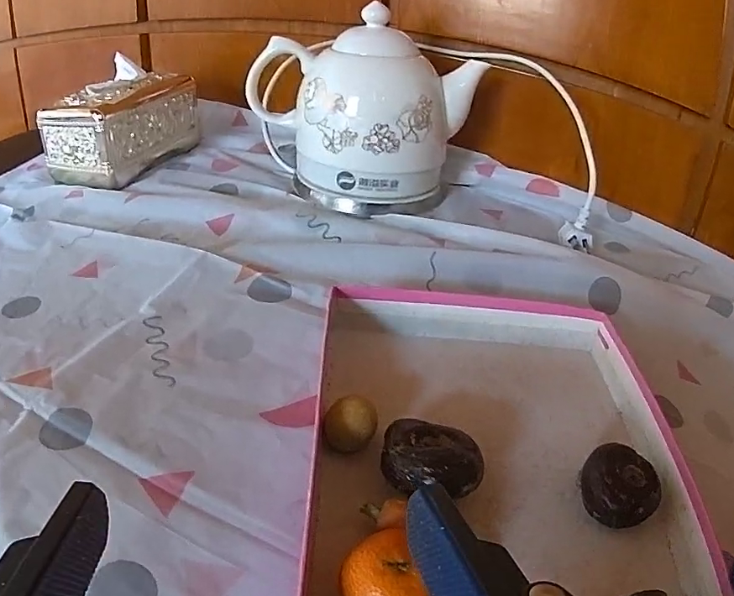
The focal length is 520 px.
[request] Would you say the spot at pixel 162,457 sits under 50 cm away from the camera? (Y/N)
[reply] Y
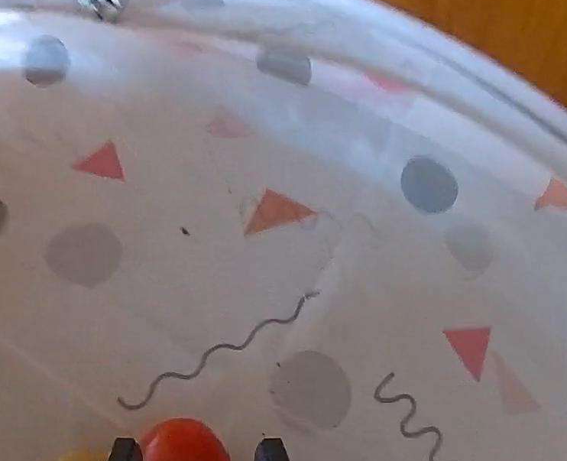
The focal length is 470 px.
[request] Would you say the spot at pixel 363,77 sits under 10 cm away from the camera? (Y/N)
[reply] N
